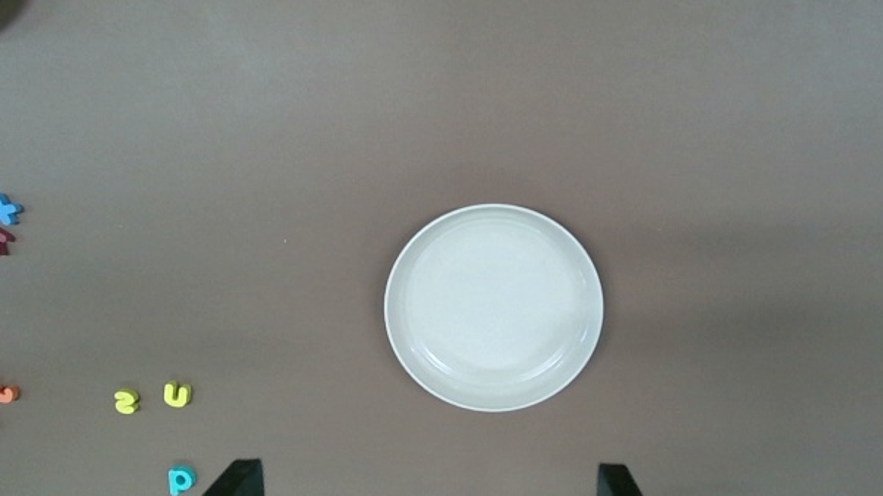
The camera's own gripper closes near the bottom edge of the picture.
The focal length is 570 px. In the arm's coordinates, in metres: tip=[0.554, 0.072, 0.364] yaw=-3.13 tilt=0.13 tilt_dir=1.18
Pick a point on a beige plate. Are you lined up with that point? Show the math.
Beige plate: pixel (495, 308)
Where the gripper would land: (477, 241)
Offset right in the image ≈ 0.016 m
Offset up in the image ≈ -0.065 m
Image right, in the arm's axes = (cos(yaw), sin(yaw)) = (cos(-3.13), sin(-3.13)) = (-1.000, -0.012)
Image up, in the arm's axes = (-sin(yaw), cos(yaw)) = (0.012, -1.000)
Move = offset right × image right + offset up × image up = 0.016 × (-1.000, -0.012) + (-0.065) × (0.012, -1.000) = (-0.017, 0.065) m
Target = tip + move = (0.554, 0.072) + (-0.017, 0.065) = (0.537, 0.137) m
Length of the move = √((-0.017)² + 0.065²) = 0.067 m
Lined up (within 0.02 m)? 0.067 ≥ 0.02, so no
